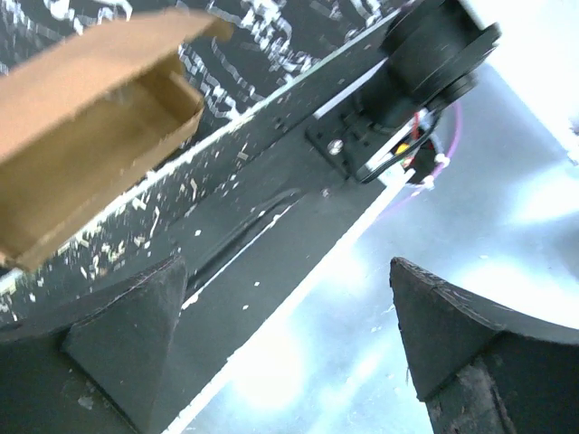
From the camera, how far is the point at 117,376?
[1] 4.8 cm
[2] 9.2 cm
2
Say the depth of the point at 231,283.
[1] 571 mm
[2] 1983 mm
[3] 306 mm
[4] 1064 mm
3
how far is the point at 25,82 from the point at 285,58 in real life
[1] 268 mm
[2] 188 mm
1
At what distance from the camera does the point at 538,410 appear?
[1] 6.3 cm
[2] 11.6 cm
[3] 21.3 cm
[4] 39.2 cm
1
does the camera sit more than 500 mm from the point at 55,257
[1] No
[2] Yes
1
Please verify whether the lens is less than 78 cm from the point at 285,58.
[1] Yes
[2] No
1
